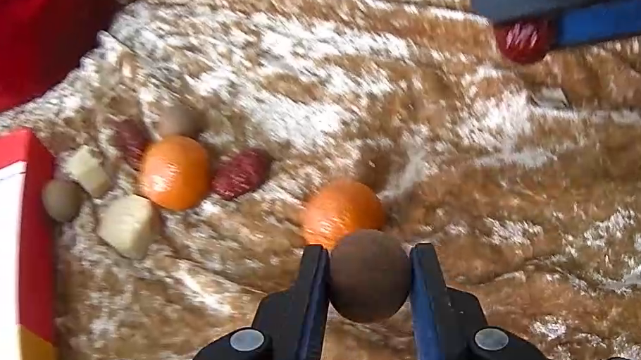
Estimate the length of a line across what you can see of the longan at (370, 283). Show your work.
Physical size ≈ 2.5 cm
Opposite edges: (370, 230), (370, 323)
Apparent size = 323 - 230 = 93 px
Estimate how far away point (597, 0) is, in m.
0.093
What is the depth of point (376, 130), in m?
0.234
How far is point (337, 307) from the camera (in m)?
0.109
